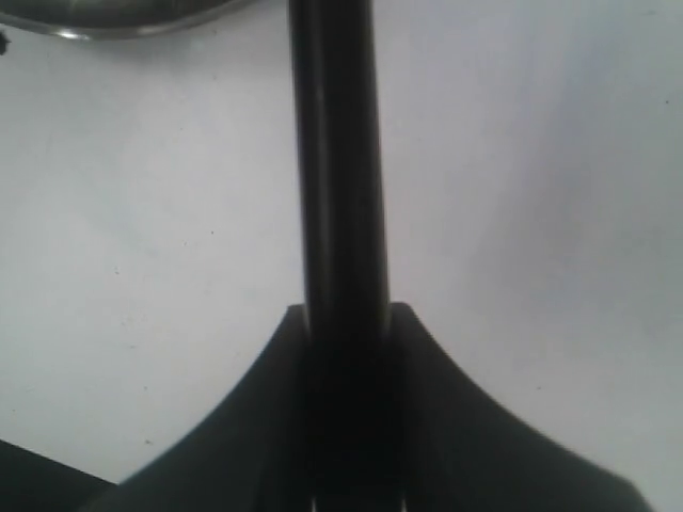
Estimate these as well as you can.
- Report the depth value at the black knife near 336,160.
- around 9.8 cm
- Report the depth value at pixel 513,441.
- around 6.8 cm
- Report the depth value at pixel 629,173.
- around 21.5 cm
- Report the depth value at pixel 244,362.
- around 26.2 cm
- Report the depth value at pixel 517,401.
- around 24.8 cm
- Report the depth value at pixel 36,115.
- around 24.0 cm
